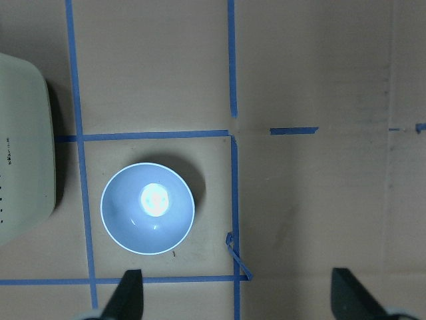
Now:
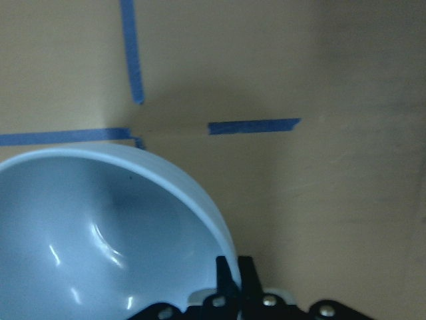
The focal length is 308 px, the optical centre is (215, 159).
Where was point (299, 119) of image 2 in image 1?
[318, 127]
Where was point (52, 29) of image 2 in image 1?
[195, 80]
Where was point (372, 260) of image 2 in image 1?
[362, 211]
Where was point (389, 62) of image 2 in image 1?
[363, 99]
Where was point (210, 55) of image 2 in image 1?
[273, 94]
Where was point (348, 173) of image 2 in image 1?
[345, 157]
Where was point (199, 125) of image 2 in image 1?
[265, 129]
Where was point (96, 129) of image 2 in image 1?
[211, 130]
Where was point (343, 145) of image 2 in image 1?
[342, 141]
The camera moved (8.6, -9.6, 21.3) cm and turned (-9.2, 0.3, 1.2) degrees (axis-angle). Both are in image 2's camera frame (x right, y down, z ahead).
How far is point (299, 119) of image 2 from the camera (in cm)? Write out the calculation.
Same point in image 1: (318, 127)
Lens distortion: small
Without the rotation = (318, 127) rotated by (9.2, -0.3, -1.2) degrees = (318, 74)
Shift in y = 74 - 119 = -45 px
Pixels from centre = 74 - 159 = -85 px
Depth = (focal length * move down - pixels from centre * move ahead) / shift = (308 * (-9.6) - (-85) * 21.3) / (-45) = (-2956.8 - (-1810.5)) / (-45) = -1146.3 / (-45) = 25.5 cm
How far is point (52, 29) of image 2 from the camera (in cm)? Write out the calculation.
Same point in image 1: (195, 80)
Lens distortion: small
Without the rotation = (195, 80) rotated by (9.2, -0.3, -1.2) degrees = (190, 25)
Shift in x = 190 - 52 = 138 px
Pixels from centre = 190 - 215 = -25 px
Depth = (focal length * move right - pixels from centre * move ahead) / shift = (308 * 8.6 - (-25) * 21.3) / 138 = (2648.8 - (-532.5)) / 138 = 3181.3 / 138 = 23.1 cm
